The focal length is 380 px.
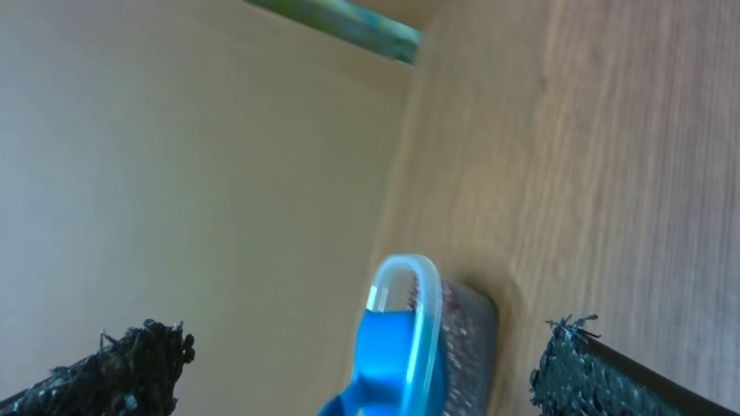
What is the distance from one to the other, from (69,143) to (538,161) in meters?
0.642

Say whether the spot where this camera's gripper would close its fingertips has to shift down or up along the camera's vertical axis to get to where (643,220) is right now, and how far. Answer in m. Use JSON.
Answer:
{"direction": "up", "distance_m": 0.027}

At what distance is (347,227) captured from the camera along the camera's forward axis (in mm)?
651

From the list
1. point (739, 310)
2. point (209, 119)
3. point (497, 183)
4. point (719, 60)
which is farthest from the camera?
point (209, 119)

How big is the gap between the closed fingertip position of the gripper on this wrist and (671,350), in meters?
0.159

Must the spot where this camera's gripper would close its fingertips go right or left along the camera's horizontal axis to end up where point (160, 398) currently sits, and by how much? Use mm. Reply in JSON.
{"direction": "left", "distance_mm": 47}

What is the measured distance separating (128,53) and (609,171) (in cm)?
69.0

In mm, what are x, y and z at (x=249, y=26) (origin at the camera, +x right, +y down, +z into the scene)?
(-208, -319, 660)

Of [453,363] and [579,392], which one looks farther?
[453,363]

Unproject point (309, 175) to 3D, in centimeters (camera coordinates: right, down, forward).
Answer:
(-9.9, -5.3, 64.7)

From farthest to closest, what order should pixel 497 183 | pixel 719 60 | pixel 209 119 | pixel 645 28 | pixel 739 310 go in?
1. pixel 209 119
2. pixel 497 183
3. pixel 645 28
4. pixel 719 60
5. pixel 739 310

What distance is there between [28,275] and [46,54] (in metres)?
0.333

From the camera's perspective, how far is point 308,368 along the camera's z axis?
60.3 centimetres

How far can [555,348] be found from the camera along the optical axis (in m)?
0.092

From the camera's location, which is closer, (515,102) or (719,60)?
(719,60)

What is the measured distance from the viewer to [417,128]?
0.562 m

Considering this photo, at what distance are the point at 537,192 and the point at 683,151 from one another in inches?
3.99

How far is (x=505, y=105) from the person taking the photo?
0.346m

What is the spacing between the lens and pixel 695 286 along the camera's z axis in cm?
16.5

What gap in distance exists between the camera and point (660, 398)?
6.1 cm

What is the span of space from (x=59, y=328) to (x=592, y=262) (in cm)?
65.6

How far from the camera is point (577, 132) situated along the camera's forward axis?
0.253 m

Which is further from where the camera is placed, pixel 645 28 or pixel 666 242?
pixel 645 28

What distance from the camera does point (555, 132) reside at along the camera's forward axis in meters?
0.274

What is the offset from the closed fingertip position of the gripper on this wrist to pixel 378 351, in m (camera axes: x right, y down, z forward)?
(0.009, 0.068, 0.170)

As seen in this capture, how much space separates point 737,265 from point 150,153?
666 mm

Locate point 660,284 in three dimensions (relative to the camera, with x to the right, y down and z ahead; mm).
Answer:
(142, 38, 179)
